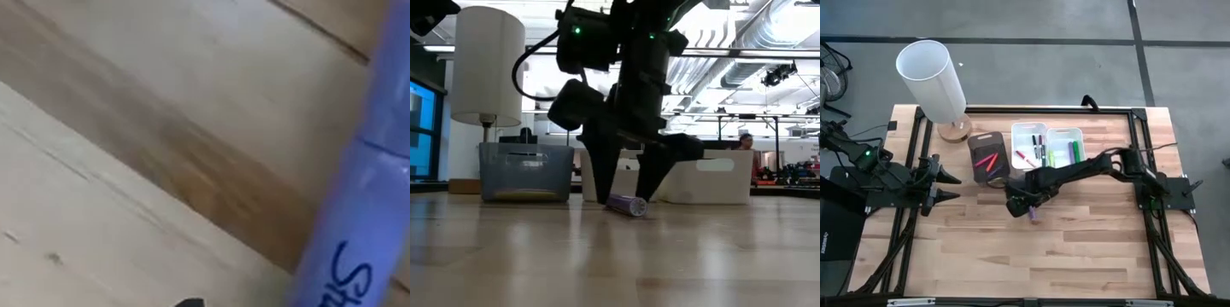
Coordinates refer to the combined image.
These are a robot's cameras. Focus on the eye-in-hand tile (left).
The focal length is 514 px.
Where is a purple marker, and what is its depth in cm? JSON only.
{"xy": [350, 268], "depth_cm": 9.1}
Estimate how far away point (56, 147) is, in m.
0.108
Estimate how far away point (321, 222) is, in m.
0.094
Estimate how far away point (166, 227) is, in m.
0.109
